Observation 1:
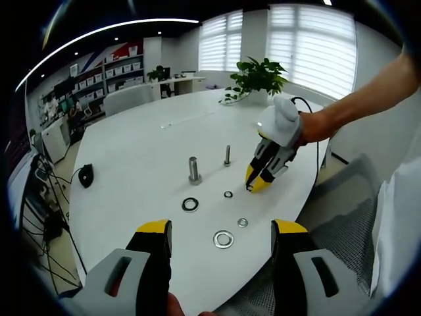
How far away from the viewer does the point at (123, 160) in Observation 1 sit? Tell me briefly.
It's 38.8 centimeters away.
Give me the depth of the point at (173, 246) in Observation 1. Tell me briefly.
20.3 centimeters.
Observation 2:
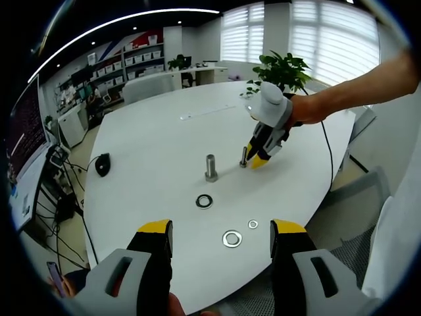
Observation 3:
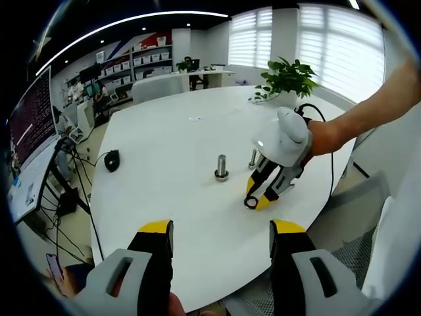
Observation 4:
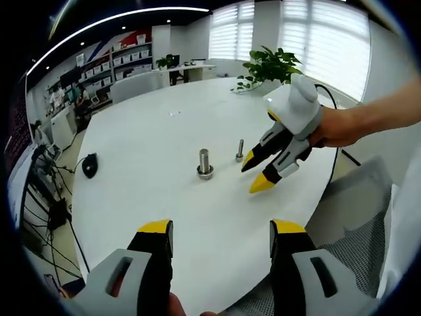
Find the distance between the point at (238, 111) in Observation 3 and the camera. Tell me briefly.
The camera is 70.1 centimeters from the point at (238, 111) in Observation 3.
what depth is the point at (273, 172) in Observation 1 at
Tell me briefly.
26.0 centimeters from the camera.
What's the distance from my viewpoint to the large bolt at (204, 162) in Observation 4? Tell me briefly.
Roughly 28.1 centimeters from the viewpoint.
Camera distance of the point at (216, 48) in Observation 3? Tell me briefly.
398.9 centimeters, roughly.
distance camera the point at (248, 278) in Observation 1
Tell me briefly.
16.2 centimeters from the camera.
